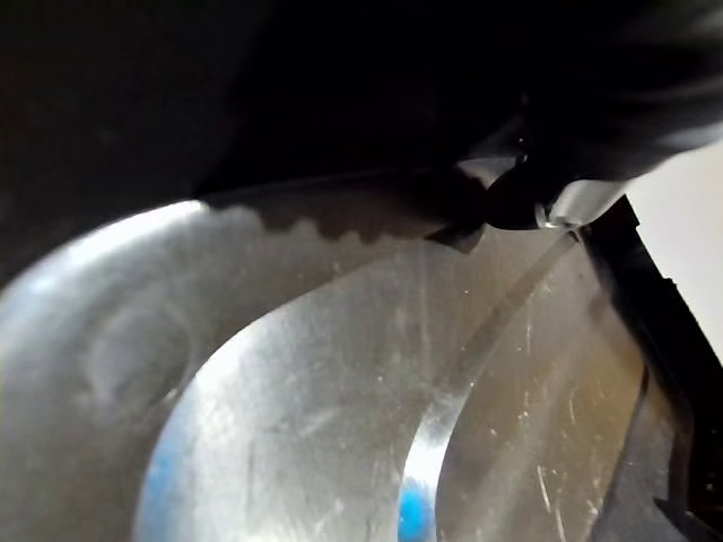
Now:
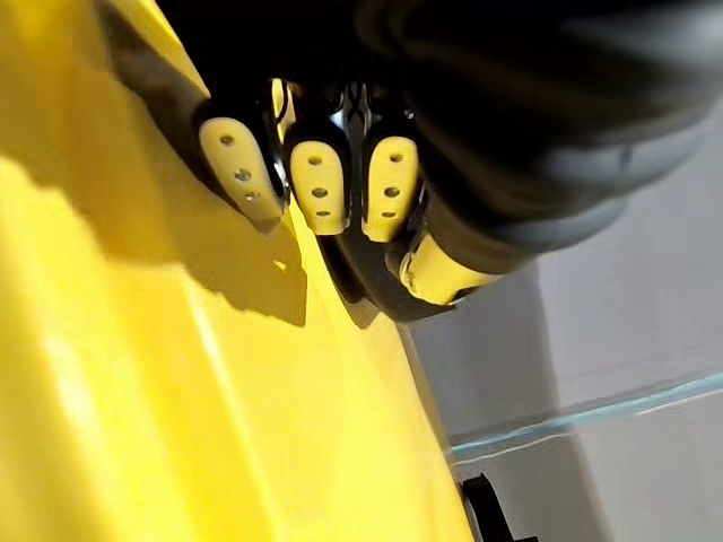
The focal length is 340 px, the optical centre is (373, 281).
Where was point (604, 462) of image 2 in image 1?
out of view
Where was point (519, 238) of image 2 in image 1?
on the gripper
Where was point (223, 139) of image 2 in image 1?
moved
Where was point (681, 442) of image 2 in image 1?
out of view
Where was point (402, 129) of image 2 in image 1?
moved
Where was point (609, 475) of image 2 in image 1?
out of view
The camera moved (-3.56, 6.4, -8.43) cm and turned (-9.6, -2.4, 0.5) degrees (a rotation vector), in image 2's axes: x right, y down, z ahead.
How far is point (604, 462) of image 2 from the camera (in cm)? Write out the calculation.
In image 1: out of view, so can't triangulate
Estimated depth: about 75.7 cm
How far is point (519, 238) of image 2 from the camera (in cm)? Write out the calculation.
In image 1: it moves with the camera, so can't triangulate
Estimated depth: about 7.0 cm
